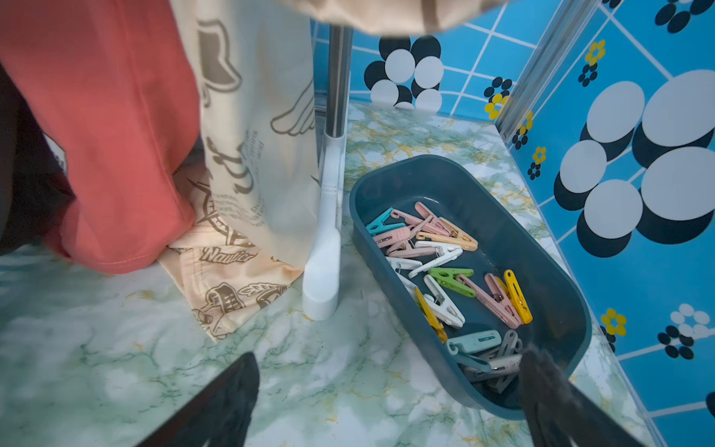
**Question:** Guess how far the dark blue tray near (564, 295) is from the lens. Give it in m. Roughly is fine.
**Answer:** About 0.26 metres.

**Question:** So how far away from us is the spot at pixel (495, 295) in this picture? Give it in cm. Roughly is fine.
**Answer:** About 30 centimetres.

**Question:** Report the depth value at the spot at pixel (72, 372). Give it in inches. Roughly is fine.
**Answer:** About 9 inches.

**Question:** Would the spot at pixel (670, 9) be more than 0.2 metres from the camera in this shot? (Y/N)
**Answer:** Y.

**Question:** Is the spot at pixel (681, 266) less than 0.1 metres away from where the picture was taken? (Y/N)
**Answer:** N.

